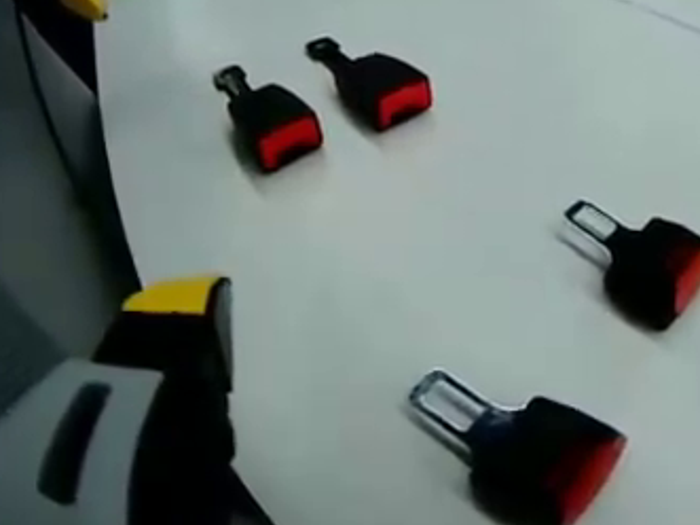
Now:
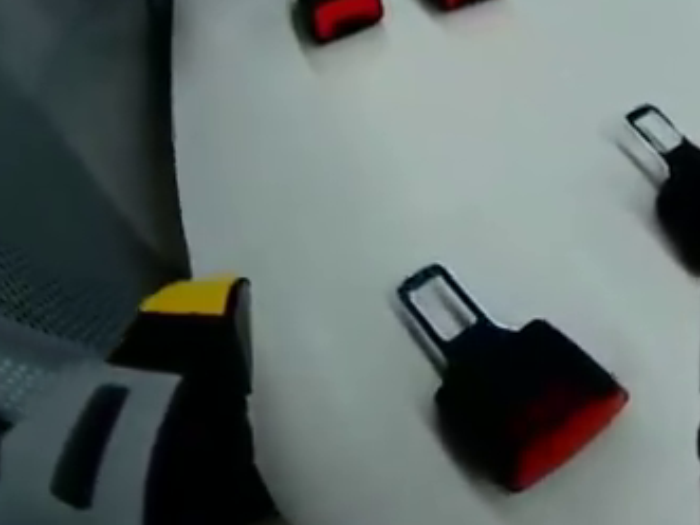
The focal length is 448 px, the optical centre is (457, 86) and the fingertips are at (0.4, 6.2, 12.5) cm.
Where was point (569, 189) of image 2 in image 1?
[527, 284]
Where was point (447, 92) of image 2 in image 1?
[398, 211]
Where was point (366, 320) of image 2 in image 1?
[385, 430]
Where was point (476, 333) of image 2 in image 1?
[487, 419]
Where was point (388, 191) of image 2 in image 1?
[369, 311]
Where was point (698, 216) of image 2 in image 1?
[643, 286]
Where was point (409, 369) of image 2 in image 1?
[435, 461]
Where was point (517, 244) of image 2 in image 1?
[495, 339]
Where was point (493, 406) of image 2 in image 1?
[523, 469]
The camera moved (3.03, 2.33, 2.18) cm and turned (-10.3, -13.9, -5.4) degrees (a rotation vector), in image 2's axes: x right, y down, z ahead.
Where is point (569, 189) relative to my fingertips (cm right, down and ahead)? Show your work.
In image 1: (527, 284)
Lens distortion: large, but it has little effect on this depth
With the camera's turn undone = (527, 284) rotated by (10.3, 13.9, 5.4) degrees = (621, 214)
Disparity in x = 621 - 569 = 52 px
Pixels from centre = 621 - 457 = 164 px
Depth = (focal length * move right - pixels from centre * move ahead) / disparity = (448 * 3.03 - 164 * 2.18) / 52 = (1357.44 - 357.52) / 52 = 999.92 / 52 = 19.2 cm
Right of the camera: about 5.0 cm
Down from the camera: about 4.6 cm
From the fingertips = (right, down, depth) - fingertips = (5.0, 4.6, 19.2) - (0.4, 6.2, 12.5) = (4.6, -1.6, 6.7) cm
If I closed now, would that point be between the fingertips? no
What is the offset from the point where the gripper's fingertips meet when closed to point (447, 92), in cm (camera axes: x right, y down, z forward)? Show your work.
In image 1: (398, 211)
Lens distortion: small
With the camera's turn undone = (398, 211) rotated by (10.3, 13.9, 5.4) degrees = (500, 126)
Disparity in x = 500 - 447 = 53 px
Pixels from centre = 500 - 457 = 43 px
Depth = (focal length * move right - pixels from centre * move ahead) / disparity = (448 * 3.03 - 43 * 2.18) / 53 = (1357.44 - 93.74) / 53 = 1263.7 / 53 = 23.8 cm
Right of the camera = (x - centre x) * depth / focal length = (447 - 457) * 23.8 / 448 = -0.5 cm
Down from the camera = (y - centre y) * depth / focal length = (92 - 86) * 23.8 / 448 = 0.3 cm
From the fingertips = (right, down, depth) - fingertips = (-0.5, 0.3, 23.8) - (0.4, 6.2, 12.5) = (-0.9, -5.9, 11.3) cm
If I closed now, would that point be between the fingertips? no
